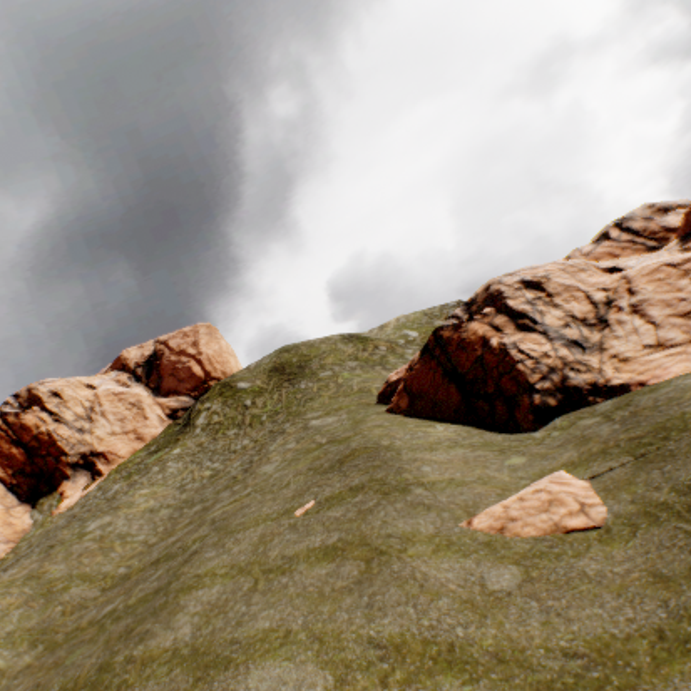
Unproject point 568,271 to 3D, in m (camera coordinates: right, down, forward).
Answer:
(9.21, -2.96, 23.84)

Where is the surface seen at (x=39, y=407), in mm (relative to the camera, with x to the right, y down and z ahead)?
(-26325, 5445, 43207)

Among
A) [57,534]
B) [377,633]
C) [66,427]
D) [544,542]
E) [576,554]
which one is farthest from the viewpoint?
[66,427]

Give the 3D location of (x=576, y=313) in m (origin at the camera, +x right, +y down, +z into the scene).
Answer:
(8.75, -1.09, 21.73)

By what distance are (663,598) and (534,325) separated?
14.3 meters

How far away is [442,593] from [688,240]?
19905 mm

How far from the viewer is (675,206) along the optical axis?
44.0 m

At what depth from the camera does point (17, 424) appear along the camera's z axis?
4212 cm

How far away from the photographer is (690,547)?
9.23 meters

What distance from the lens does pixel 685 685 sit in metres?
6.99

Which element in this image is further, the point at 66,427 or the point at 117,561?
the point at 66,427

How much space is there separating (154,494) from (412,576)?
74.2 ft

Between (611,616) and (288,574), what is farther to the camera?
(288,574)

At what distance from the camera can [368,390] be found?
3323 cm

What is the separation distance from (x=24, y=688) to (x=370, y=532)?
35.4 feet

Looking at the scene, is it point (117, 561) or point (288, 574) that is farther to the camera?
point (117, 561)

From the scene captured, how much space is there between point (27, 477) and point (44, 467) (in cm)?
159

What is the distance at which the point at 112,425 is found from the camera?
146ft

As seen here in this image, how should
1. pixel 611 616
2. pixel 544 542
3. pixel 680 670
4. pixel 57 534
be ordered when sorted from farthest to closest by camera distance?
pixel 57 534 → pixel 544 542 → pixel 611 616 → pixel 680 670

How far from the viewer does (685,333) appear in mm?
18136

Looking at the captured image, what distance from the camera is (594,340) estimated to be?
2056 cm

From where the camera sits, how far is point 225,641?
424 inches

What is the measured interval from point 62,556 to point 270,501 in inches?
463
